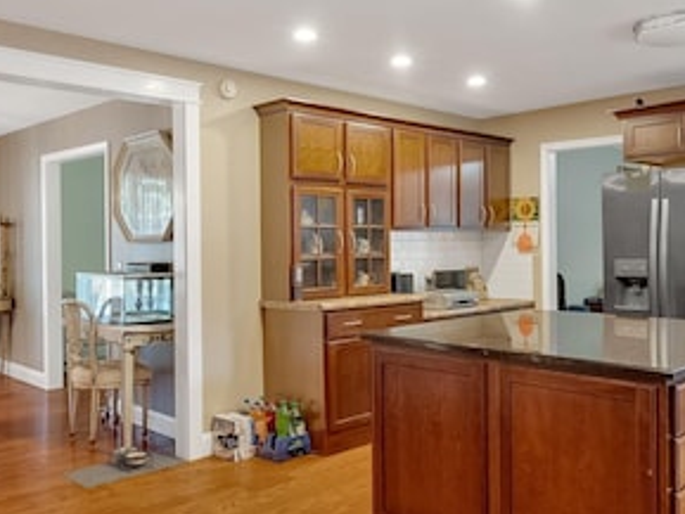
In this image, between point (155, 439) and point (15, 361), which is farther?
point (15, 361)

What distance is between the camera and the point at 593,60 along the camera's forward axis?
4.29 meters

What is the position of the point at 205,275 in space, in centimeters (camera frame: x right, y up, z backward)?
(-83, -11, -436)

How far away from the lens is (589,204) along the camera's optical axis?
7.95 metres

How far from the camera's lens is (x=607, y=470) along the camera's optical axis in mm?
2148

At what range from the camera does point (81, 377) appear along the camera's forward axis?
15.5 feet

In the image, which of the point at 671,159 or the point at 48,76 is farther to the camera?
the point at 671,159

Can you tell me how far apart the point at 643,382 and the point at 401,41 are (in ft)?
8.34

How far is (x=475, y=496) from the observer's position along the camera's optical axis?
99.7 inches

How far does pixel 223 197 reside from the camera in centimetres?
445

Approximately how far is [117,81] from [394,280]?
2.43 m

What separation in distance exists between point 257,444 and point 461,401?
7.12ft

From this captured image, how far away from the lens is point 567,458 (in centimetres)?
224

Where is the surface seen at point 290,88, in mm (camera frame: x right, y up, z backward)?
(-350, 1174, -4862)

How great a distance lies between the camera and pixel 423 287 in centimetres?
577

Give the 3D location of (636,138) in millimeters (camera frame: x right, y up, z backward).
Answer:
(2101, 847, -4837)

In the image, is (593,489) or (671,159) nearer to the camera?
(593,489)

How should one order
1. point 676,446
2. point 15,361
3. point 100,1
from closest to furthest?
1. point 676,446
2. point 100,1
3. point 15,361

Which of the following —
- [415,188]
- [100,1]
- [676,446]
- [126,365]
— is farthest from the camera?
[415,188]

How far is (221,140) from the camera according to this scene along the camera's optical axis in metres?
4.45

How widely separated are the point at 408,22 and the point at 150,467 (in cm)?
290

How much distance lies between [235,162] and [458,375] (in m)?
2.47

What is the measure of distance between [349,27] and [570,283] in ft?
16.9
